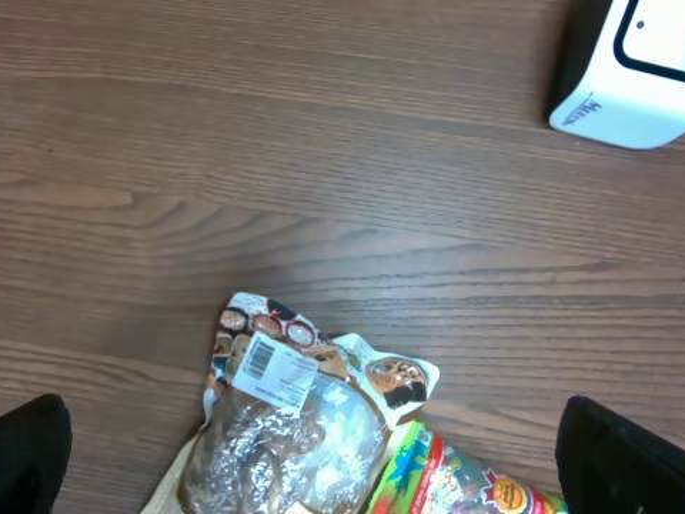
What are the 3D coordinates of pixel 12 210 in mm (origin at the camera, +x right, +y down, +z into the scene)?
(-251, -35, 331)

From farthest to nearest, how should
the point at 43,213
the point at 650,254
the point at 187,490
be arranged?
1. the point at 650,254
2. the point at 43,213
3. the point at 187,490

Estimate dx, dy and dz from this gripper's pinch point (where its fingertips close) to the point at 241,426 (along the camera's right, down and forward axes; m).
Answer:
(-0.058, 0.076, 0.203)

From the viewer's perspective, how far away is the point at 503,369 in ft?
1.161

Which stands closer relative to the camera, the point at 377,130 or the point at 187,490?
the point at 187,490

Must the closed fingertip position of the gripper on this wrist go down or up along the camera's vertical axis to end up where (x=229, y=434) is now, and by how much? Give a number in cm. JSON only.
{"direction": "down", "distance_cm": 8.2}

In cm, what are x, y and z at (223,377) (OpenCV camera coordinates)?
(-8.0, 8.0, 30.4)

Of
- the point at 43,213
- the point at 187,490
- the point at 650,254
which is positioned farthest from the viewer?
the point at 650,254

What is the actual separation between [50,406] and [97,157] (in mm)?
307

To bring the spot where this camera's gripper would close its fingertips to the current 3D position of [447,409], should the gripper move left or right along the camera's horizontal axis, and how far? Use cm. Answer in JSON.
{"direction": "right", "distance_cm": 8.5}

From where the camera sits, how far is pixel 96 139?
0.342 meters

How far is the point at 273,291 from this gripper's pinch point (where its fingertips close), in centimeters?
25.3

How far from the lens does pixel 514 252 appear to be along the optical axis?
363 mm

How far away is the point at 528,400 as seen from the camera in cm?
35.4

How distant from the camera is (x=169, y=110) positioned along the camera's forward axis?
34.9 centimetres

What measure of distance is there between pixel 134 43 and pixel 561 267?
374mm

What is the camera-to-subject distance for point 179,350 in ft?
1.093

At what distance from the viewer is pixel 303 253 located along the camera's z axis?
34.9 cm

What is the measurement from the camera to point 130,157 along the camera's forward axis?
1.126 feet

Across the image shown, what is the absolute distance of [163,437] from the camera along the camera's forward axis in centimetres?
32.7

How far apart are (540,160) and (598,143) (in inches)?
1.93

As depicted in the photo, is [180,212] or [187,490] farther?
[180,212]

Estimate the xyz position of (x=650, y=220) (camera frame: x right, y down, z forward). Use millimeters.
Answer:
(237, -28, 375)

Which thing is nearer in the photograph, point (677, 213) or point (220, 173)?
point (220, 173)

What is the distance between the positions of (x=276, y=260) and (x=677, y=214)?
313 mm

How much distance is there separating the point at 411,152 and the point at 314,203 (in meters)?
0.085

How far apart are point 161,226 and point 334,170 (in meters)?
0.138
